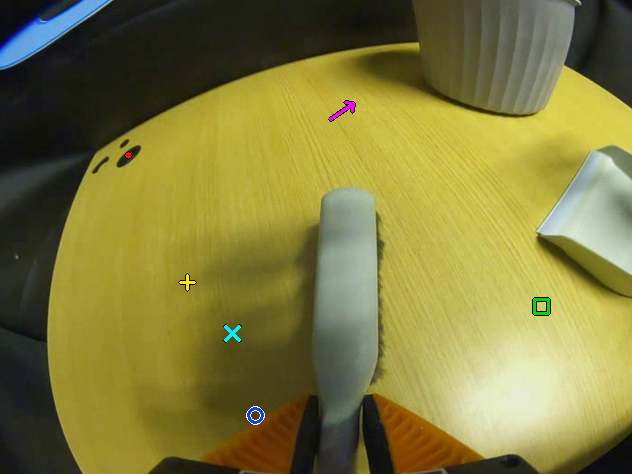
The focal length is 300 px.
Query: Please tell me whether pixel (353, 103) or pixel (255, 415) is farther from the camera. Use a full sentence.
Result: When pixel (353, 103) and pixel (255, 415) are compared by camera distance, the farther is pixel (353, 103).
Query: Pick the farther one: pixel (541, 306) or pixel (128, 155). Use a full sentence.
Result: Given pixel (541, 306) and pixel (128, 155), the farther one from the lens is pixel (128, 155).
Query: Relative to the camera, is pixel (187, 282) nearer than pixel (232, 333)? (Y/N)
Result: N
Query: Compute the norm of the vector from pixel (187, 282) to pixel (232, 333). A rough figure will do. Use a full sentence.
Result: The straight-line distance between pixel (187, 282) and pixel (232, 333) is 8 centimeters.
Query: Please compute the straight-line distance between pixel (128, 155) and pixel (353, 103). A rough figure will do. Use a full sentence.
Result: The estimated distance from pixel (353, 103) to pixel (128, 155) is 39 centimeters.
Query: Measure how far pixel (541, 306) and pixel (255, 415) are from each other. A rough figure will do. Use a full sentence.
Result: The estimated distance from pixel (255, 415) to pixel (541, 306) is 24 centimeters.
